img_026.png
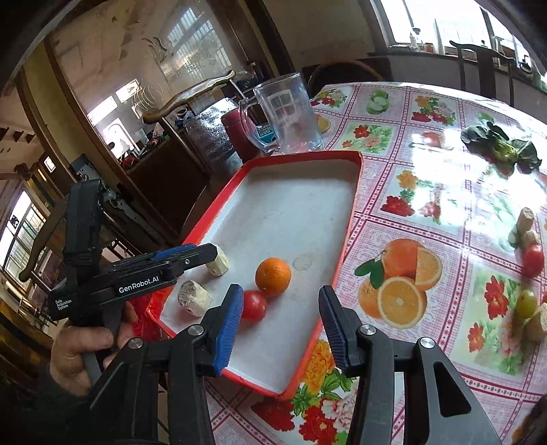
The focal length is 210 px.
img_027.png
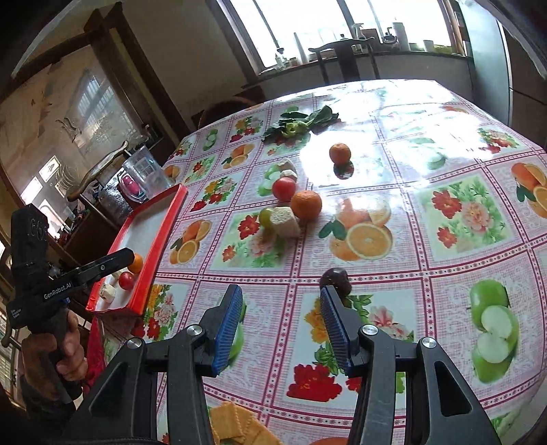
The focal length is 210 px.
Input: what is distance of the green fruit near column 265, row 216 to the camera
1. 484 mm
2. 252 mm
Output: 2
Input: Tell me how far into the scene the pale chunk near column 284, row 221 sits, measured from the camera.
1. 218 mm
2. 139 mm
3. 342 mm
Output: 1
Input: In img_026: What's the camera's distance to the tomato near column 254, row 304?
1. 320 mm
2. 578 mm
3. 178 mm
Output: 3
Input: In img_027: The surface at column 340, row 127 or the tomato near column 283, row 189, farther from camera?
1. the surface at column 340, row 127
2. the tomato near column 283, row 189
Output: 1
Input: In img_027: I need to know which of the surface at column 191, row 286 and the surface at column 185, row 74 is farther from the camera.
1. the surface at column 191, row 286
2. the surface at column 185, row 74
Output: 2
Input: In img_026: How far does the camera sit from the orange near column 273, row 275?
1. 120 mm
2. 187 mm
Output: 2
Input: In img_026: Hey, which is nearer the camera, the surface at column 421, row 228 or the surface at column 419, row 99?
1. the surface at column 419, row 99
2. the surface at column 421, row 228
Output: 2
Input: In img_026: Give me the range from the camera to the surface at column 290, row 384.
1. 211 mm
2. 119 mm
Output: 2
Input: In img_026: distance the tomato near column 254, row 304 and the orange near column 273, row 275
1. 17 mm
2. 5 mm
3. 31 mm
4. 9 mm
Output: 3
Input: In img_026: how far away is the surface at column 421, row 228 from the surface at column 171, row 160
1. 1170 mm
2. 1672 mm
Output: 1
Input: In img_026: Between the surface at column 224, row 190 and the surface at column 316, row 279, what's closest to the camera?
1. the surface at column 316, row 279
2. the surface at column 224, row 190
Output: 1
